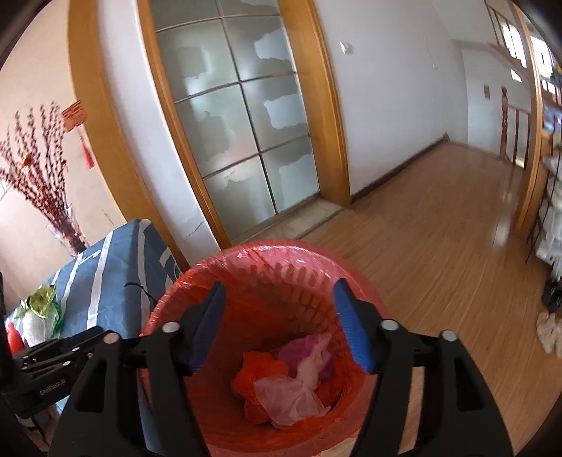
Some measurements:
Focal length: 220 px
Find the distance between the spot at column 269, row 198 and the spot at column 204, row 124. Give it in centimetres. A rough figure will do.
72 cm
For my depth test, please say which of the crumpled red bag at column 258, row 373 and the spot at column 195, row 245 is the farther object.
the spot at column 195, row 245
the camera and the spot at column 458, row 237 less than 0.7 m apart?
no
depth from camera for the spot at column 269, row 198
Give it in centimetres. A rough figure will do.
159 cm
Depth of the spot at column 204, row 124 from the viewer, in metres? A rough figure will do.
1.11 m
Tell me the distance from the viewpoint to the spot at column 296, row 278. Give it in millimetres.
314 mm
